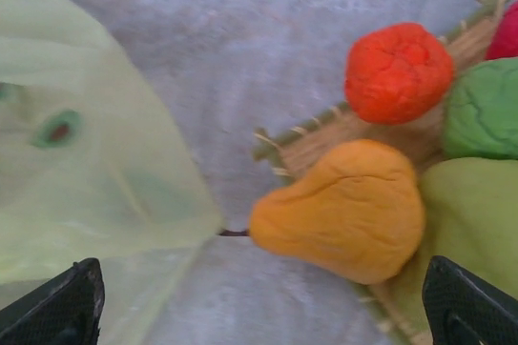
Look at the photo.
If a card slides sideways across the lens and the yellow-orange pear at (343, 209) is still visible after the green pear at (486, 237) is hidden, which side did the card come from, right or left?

Right

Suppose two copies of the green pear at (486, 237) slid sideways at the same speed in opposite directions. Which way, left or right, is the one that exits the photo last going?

Left

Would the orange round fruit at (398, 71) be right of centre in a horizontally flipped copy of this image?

No

